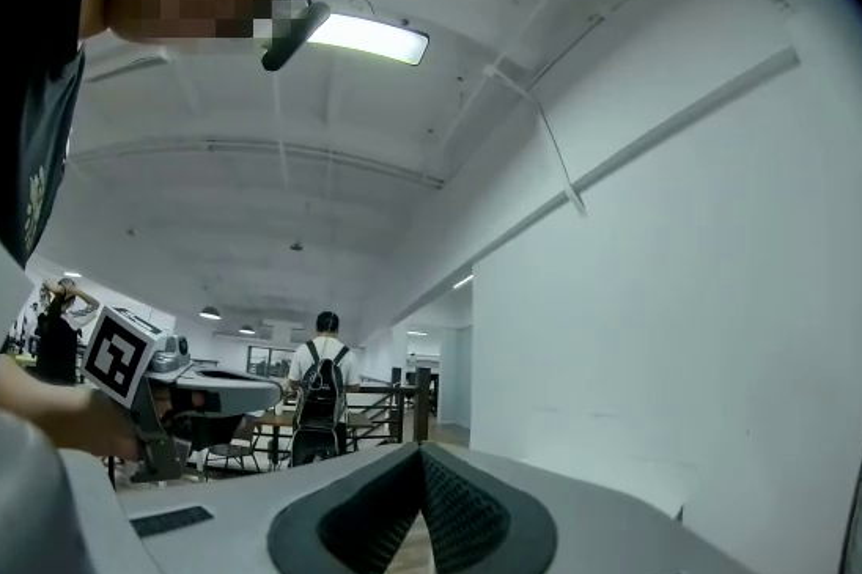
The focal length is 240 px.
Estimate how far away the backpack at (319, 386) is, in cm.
163.0
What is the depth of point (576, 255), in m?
1.059
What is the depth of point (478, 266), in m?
1.925
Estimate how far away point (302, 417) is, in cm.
145.4
